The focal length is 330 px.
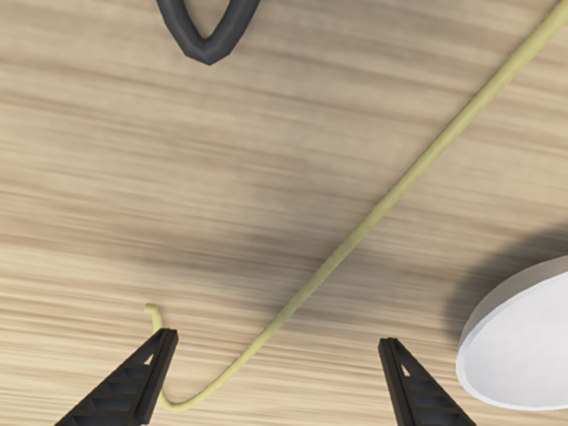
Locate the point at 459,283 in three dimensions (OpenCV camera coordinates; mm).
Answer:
(73, 29, 136)

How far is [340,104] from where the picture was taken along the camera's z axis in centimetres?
9.7

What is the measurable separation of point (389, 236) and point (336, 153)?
0.04 m

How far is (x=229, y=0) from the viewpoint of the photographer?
8.3 cm

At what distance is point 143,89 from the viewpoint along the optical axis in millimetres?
95

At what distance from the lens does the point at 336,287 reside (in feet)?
0.45

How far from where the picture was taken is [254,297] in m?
0.14

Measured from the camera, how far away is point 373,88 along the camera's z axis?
0.09 meters

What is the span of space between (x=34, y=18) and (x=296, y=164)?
3.20 inches

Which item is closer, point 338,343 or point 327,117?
point 327,117

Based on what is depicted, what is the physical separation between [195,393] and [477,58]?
20.3cm

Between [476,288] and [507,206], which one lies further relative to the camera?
[476,288]

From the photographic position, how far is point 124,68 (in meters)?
0.09

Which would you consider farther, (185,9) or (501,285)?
(501,285)

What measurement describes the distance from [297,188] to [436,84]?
0.169ft

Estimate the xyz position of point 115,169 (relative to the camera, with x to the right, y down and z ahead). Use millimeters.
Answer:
(-56, -15, 109)

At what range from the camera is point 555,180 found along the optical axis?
0.11 meters
